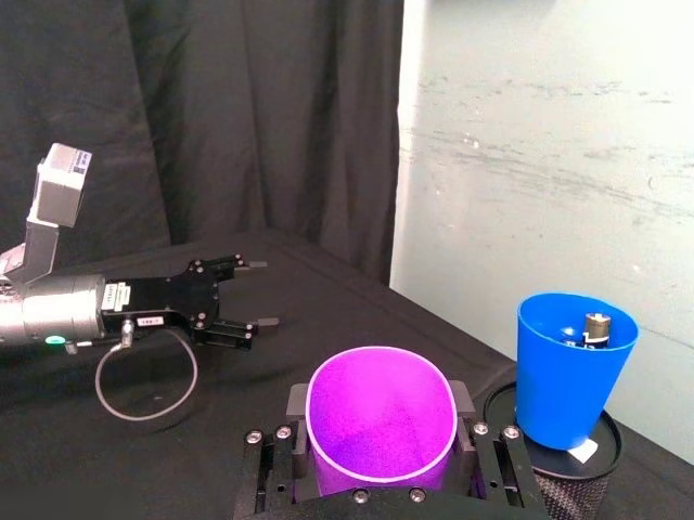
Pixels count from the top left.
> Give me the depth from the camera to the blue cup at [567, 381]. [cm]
23.0
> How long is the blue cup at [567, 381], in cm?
9.1
